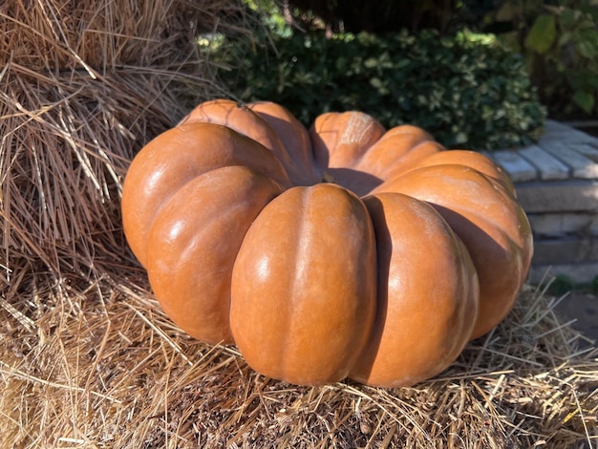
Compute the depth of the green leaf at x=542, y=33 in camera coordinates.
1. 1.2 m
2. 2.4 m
2. 2.4 m
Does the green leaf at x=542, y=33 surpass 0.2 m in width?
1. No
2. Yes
1. No
